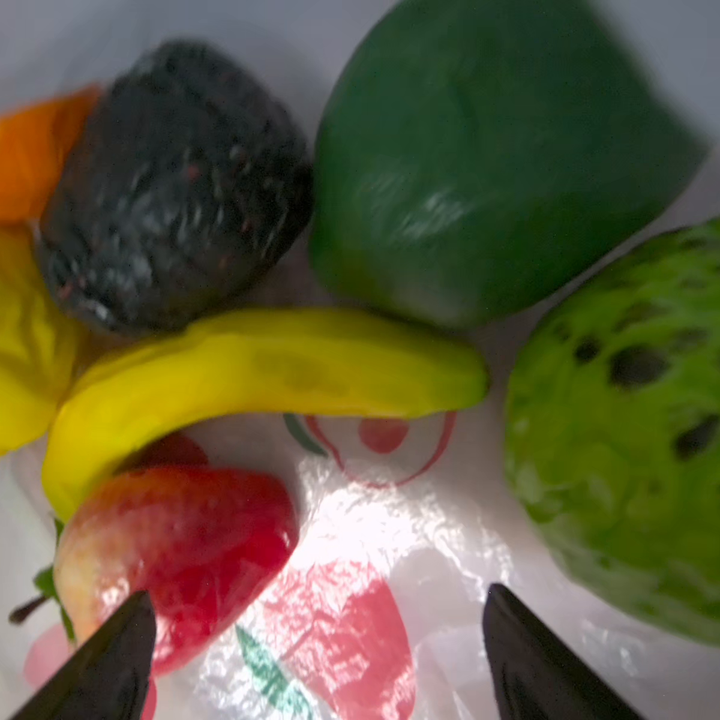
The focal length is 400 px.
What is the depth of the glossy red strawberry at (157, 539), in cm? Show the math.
Actual span ≈ 5.5 cm
Edges: (99, 486), (239, 615)
Span in the image = √((239 − 99)² + (615 − 486)²) = 190 px
Depth = focal length × actual span ÷ span in the image = 400 × 5.5 ÷ 190 = 11.6 cm
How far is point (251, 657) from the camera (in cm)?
15.9
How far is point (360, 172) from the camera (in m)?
0.082
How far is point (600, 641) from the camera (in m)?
0.127
